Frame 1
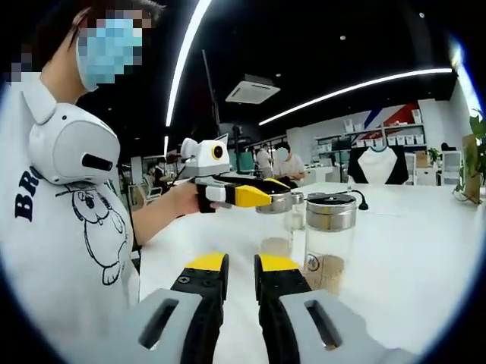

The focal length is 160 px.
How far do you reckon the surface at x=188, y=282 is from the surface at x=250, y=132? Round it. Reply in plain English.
Measured in 3D, the distance from the surface at x=188, y=282 to the surface at x=250, y=132 is 2.3 metres.
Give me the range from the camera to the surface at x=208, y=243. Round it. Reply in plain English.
Measured from the camera, the surface at x=208, y=243 is 0.4 metres away.
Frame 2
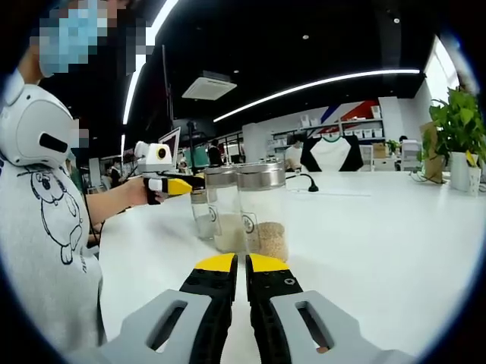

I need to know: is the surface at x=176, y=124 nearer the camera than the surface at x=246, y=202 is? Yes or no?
No
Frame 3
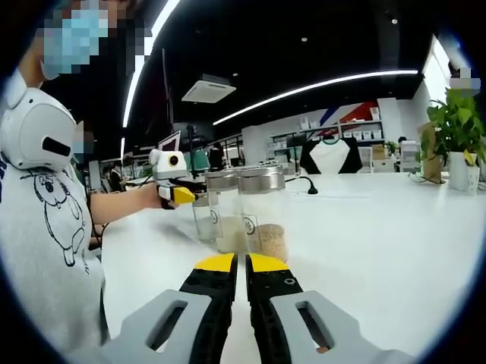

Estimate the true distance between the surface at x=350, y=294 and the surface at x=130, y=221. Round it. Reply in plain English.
distance from the surface at x=350, y=294 to the surface at x=130, y=221 is roughly 0.6 metres
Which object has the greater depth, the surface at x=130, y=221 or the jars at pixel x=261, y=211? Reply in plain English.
Of the two, the surface at x=130, y=221 and the jars at pixel x=261, y=211, the farther is the surface at x=130, y=221.
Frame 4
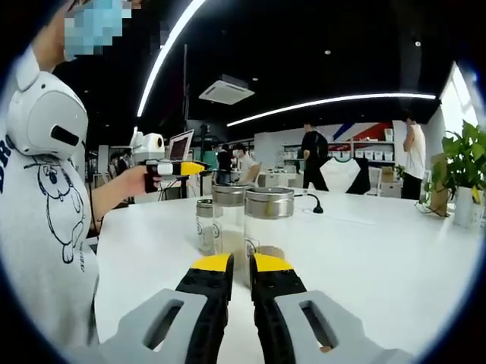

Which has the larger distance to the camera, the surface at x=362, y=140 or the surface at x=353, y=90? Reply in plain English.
Checking the surface at x=362, y=140 against the surface at x=353, y=90, the farther from the camera turns out to be the surface at x=362, y=140.
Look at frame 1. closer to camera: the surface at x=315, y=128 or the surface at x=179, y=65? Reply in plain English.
Between the surface at x=315, y=128 and the surface at x=179, y=65, the one that comes first in depth is the surface at x=179, y=65.
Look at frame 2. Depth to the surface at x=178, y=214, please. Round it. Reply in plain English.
The depth of the surface at x=178, y=214 is 0.4 metres.
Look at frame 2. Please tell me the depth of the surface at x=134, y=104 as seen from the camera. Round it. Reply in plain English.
The surface at x=134, y=104 sits 3.0 metres from the camera.
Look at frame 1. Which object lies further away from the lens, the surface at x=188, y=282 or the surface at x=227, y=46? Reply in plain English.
Comparing the surface at x=227, y=46 and the surface at x=188, y=282, the more distant object is the surface at x=227, y=46.
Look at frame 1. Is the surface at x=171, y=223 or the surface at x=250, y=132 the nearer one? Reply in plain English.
The nearer to the camera, of the surface at x=171, y=223 and the surface at x=250, y=132, is the surface at x=171, y=223.
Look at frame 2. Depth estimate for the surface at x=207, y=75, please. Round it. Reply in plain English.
The surface at x=207, y=75 lies at roughly 2.5 metres from the camera.
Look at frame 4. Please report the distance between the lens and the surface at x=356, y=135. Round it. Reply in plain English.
The range from the camera to the surface at x=356, y=135 is 3.9 metres.
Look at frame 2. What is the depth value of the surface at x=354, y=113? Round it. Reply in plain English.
The surface at x=354, y=113 is at a depth of 3.7 metres.
